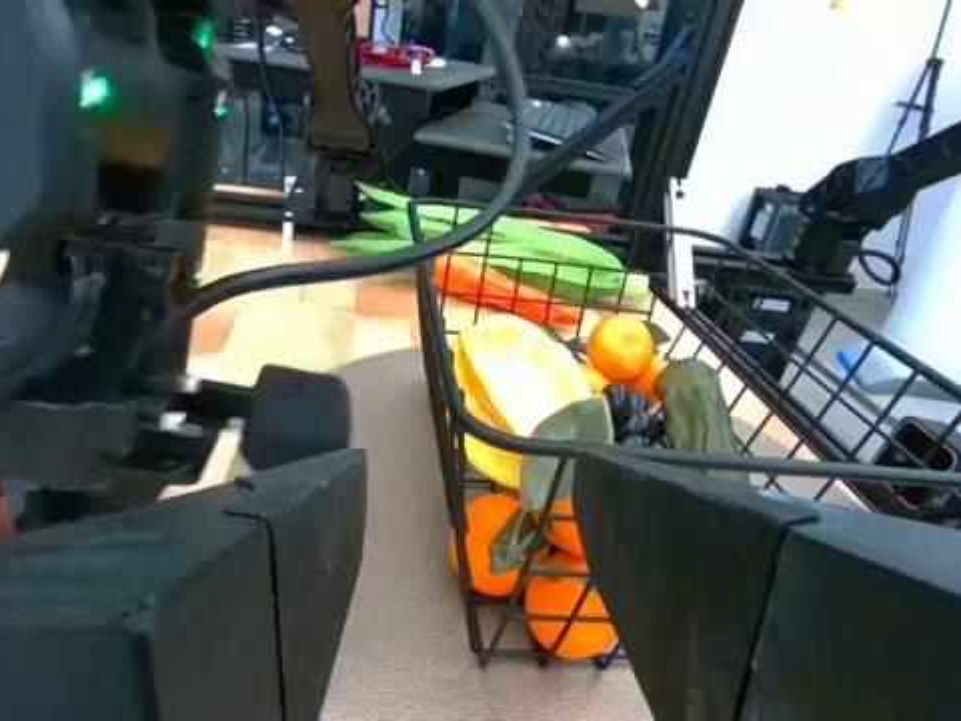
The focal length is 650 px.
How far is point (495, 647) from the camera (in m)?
0.267
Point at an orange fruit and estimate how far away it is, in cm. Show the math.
Location: (621, 343)
Opposite edges: (599, 325), (646, 372)
Apparent span = sqrt((646 - 599)**2 + (372 - 325)**2) = 66 px
Real span ~ 4.4 cm
Depth = focal length * real span / apparent span = 650 * 4.4 / 66 = 43.3 cm
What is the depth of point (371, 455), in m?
0.383
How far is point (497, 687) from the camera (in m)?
0.258
